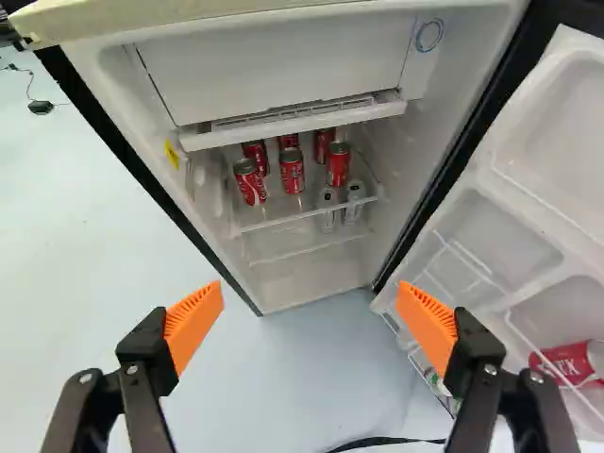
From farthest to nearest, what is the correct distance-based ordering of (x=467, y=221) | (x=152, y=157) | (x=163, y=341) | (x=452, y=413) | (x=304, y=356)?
(x=304, y=356), (x=452, y=413), (x=467, y=221), (x=152, y=157), (x=163, y=341)

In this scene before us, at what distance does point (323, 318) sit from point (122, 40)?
788 millimetres

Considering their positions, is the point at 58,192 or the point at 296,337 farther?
the point at 58,192

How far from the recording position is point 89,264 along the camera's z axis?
90.8 centimetres

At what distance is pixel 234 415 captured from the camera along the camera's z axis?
63.7 centimetres

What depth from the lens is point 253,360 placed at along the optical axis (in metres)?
0.718

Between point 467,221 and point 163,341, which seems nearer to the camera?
point 163,341

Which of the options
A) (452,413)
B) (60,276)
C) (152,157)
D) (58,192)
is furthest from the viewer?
(58,192)

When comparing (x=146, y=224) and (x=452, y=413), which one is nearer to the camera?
(x=452, y=413)

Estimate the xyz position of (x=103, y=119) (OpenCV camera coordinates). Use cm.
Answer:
(-19.6, -11.0, 20.4)

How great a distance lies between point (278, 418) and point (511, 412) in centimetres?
71.5

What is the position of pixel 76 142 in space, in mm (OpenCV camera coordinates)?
(-1512, -610, 1394)

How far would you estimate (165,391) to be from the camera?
11.4 cm

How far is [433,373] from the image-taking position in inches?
23.07

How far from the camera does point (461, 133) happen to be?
337 millimetres

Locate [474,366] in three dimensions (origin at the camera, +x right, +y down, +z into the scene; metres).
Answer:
(0.078, 0.062, 0.106)

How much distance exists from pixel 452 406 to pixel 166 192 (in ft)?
2.393

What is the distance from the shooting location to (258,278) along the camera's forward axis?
0.770 meters

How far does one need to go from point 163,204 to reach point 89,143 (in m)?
1.715

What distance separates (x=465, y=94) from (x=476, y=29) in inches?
2.77

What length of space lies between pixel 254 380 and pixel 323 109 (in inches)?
29.51

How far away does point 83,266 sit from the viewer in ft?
2.965

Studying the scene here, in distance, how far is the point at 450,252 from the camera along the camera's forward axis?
0.365m
